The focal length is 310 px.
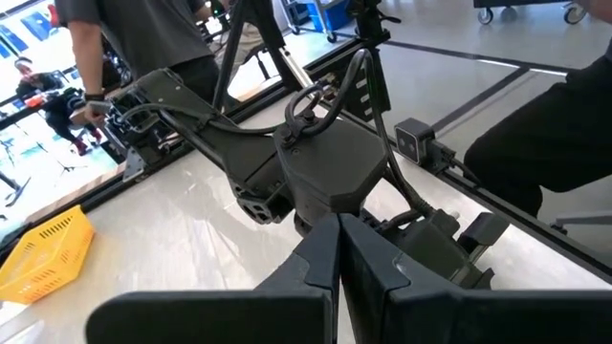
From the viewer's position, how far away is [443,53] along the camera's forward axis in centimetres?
221.8

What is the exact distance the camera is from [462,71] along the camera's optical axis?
75.22 inches

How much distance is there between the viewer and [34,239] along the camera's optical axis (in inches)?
22.54

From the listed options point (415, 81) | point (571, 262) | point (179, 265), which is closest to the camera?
point (571, 262)

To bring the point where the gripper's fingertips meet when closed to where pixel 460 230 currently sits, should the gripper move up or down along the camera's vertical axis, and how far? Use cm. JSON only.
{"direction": "down", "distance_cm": 4.1}

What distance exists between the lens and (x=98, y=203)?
2.254ft

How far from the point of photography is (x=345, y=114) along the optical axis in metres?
0.586

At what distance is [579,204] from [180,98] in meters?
1.266

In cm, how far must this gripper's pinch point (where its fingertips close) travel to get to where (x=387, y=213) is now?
28.4

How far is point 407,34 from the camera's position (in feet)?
8.815

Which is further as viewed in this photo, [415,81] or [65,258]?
[415,81]

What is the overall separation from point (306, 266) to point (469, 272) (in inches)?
7.11

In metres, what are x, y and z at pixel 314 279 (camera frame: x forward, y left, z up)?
(0.062, -0.001, -0.021)

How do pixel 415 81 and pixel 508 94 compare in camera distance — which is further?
pixel 415 81

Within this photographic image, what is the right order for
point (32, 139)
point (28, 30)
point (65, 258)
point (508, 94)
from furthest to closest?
point (32, 139)
point (28, 30)
point (508, 94)
point (65, 258)

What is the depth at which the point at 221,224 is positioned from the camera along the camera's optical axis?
480 mm

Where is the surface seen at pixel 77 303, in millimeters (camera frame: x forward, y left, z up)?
(456, 344, -193)

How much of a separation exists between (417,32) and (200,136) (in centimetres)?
283.2

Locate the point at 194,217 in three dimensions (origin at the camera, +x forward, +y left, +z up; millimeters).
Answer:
(519, 192, -73)

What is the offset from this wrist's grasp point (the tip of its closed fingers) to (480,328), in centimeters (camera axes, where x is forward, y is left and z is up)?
(-7.4, -1.0, 0.1)

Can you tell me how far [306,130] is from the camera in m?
0.220

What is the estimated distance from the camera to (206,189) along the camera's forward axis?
57.6cm

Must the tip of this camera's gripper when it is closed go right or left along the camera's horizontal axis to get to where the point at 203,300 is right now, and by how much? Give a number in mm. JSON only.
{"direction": "left", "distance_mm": 22}

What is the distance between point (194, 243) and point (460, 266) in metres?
0.383

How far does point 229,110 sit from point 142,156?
22.5 cm

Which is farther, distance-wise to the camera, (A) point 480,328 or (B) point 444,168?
(B) point 444,168

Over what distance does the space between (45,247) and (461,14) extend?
121.49 inches
